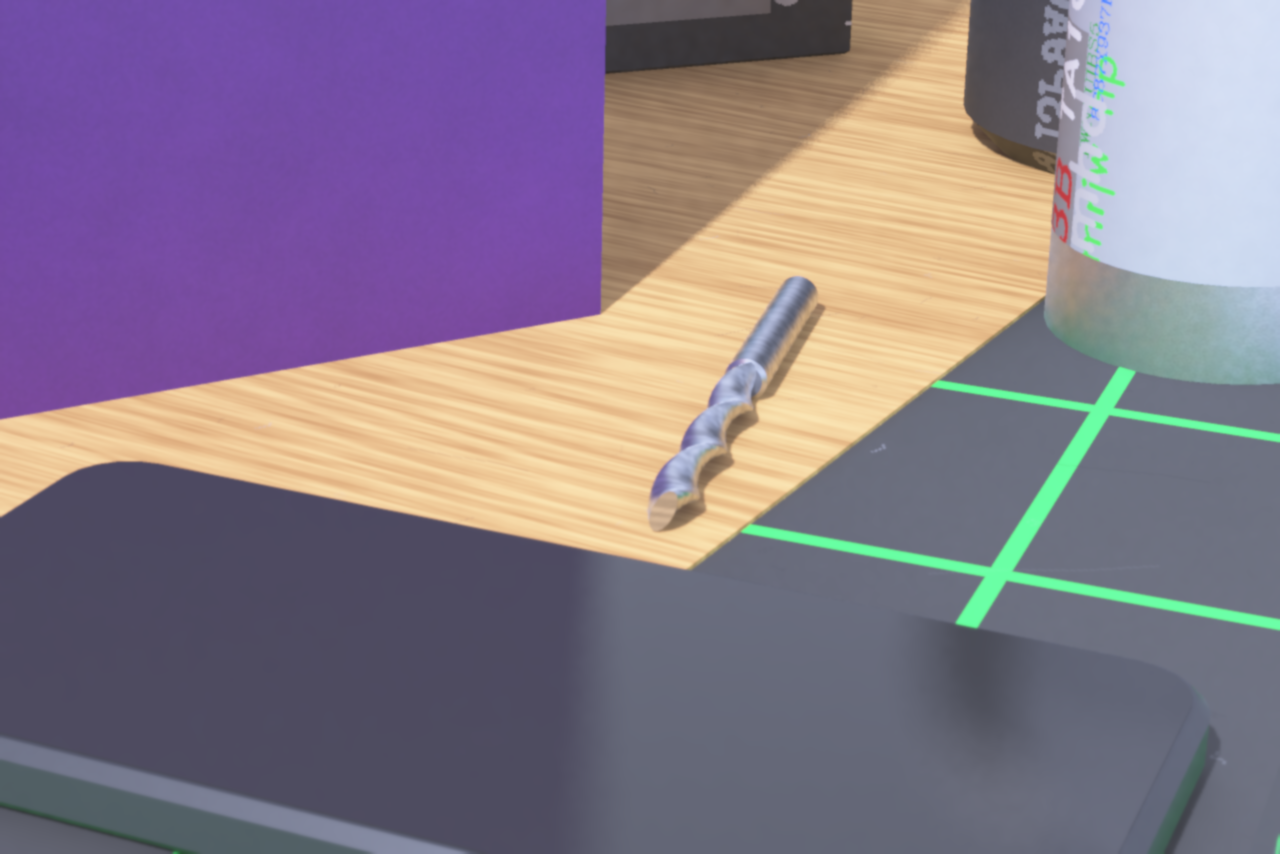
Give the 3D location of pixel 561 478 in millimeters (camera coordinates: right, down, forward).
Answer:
(-10, 7, 357)

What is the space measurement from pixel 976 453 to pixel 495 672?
10.3cm

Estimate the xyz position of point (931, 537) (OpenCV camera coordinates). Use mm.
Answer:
(37, 14, 344)

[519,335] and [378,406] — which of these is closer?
[378,406]

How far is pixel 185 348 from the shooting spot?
15.00 inches

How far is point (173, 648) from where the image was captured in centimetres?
29.2

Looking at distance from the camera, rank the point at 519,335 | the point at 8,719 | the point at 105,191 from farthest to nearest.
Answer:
the point at 519,335 → the point at 105,191 → the point at 8,719

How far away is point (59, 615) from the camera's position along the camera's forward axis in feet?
0.981

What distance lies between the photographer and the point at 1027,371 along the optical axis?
0.398 meters

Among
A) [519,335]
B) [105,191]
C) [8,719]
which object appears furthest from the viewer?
[519,335]

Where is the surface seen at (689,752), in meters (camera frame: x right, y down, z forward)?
(0.005, 0.033, 0.274)

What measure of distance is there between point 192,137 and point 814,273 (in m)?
0.110

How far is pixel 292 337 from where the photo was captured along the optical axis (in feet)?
1.276

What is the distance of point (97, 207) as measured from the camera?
36.7 centimetres

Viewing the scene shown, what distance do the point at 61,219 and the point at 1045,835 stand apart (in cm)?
17.0

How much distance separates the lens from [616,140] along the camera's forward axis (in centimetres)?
49.9

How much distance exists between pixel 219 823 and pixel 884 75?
0.313 meters

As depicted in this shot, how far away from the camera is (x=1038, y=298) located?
1.394 feet

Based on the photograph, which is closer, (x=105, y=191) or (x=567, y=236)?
(x=105, y=191)

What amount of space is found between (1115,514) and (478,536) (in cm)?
8.6

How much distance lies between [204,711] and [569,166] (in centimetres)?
14.4

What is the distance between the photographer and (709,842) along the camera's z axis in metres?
0.258
